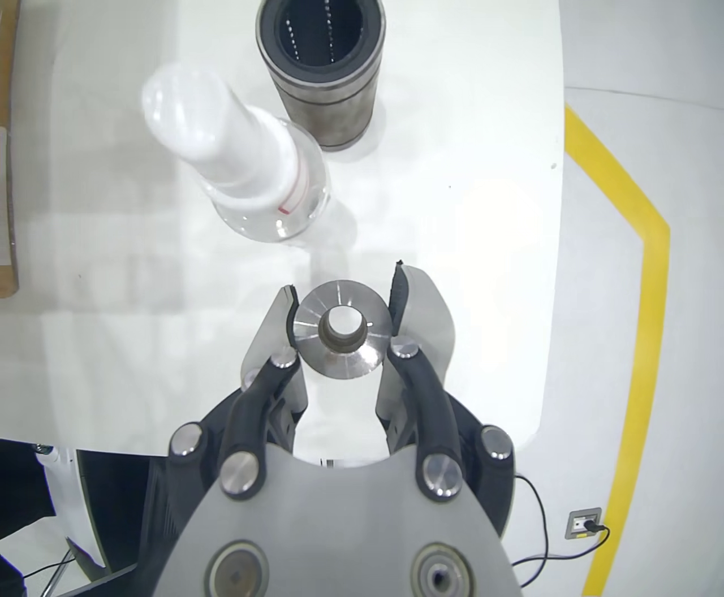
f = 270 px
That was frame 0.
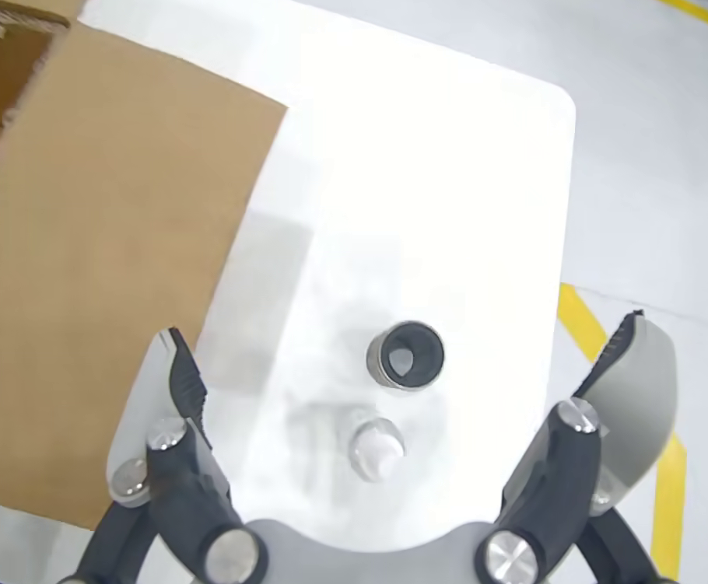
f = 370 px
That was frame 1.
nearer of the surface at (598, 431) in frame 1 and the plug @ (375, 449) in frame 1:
the surface at (598, 431) in frame 1
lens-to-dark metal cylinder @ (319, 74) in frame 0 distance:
4.1 inches
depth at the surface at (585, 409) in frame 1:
2.9 inches
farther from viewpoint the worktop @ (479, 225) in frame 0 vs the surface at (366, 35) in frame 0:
the worktop @ (479, 225) in frame 0
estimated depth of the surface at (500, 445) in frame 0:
2.7 inches
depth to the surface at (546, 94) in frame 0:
6.3 inches
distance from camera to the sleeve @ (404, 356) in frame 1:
11.4 inches
